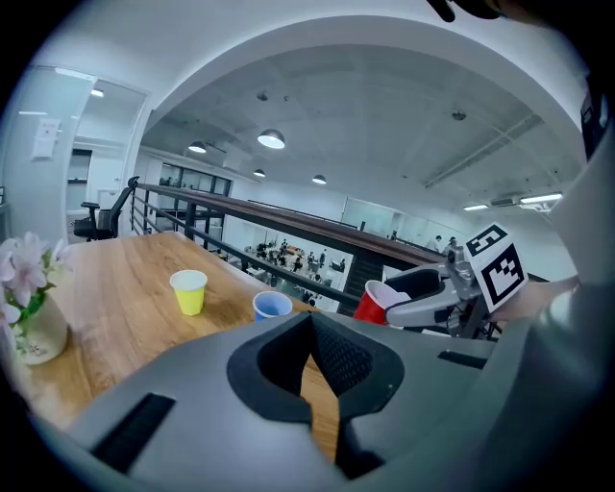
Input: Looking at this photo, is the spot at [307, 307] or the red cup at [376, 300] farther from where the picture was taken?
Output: The spot at [307, 307].
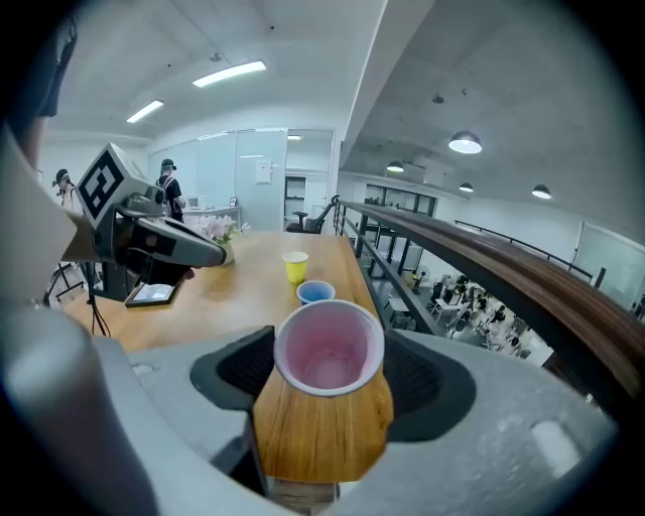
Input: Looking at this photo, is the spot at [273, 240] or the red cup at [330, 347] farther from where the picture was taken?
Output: The spot at [273, 240].
